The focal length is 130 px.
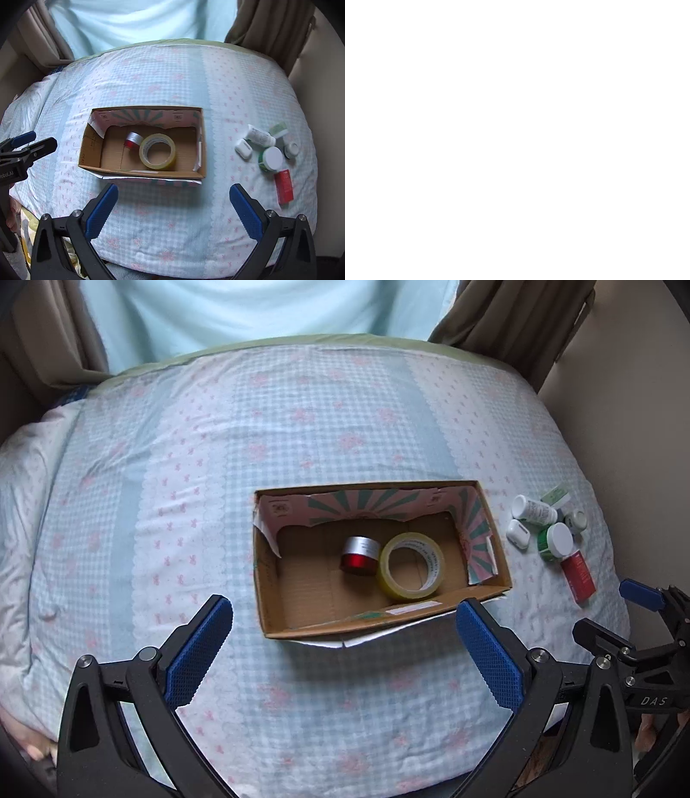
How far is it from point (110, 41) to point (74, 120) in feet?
2.504

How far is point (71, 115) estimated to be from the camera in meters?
0.452

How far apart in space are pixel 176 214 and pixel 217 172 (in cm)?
16.2

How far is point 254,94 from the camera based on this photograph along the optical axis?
1.363ft

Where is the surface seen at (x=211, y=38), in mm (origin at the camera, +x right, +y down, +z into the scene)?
(284, -790, 680)

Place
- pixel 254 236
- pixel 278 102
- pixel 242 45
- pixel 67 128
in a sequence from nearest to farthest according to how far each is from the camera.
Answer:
1. pixel 254 236
2. pixel 278 102
3. pixel 67 128
4. pixel 242 45

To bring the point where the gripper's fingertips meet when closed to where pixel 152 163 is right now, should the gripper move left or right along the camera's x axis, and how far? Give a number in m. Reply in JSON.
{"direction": "left", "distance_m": 0.056}

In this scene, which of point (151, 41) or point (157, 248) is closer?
point (157, 248)

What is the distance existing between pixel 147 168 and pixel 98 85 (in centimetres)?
45.4

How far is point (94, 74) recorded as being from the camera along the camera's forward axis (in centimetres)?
51.9

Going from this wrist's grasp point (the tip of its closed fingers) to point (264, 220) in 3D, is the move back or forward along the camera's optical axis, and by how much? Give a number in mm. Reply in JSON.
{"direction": "back", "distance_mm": 71}

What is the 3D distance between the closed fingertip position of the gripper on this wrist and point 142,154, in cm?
22.5

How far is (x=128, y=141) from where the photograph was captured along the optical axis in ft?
1.115

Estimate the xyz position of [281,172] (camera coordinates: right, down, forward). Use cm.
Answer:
(33.0, 7.5, 29.5)

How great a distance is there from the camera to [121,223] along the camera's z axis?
0.315 metres

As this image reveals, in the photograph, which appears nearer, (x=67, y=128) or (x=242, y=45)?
(x=67, y=128)

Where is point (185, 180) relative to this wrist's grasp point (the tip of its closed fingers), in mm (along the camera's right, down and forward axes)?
(26, 31, 131)

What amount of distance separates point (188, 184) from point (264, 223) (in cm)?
27.8

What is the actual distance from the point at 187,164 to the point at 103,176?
219 mm

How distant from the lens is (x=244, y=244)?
26.6cm

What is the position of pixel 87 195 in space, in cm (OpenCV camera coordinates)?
(-27.4, 15.6, 34.5)

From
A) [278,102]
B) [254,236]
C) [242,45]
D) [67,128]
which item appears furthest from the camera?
[242,45]

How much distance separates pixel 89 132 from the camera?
0.320 metres

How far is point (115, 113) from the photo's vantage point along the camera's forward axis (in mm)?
339

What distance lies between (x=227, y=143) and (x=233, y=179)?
109mm

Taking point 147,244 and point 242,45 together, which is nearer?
point 147,244

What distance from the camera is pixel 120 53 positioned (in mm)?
548
